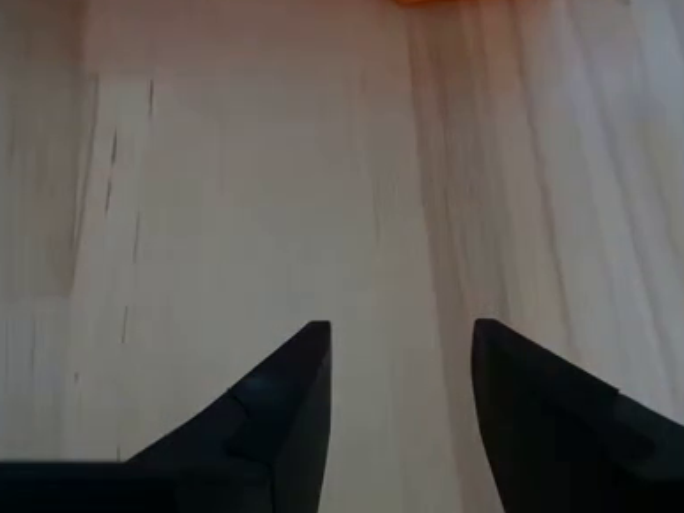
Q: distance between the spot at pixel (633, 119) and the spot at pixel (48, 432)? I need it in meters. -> 0.243 meters
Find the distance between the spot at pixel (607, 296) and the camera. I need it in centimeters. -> 20.8 centimeters
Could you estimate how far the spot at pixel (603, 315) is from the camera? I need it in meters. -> 0.205 meters
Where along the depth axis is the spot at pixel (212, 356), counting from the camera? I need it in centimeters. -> 16.4 centimeters
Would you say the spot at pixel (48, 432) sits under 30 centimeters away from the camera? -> Yep
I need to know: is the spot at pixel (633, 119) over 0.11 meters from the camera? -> Yep
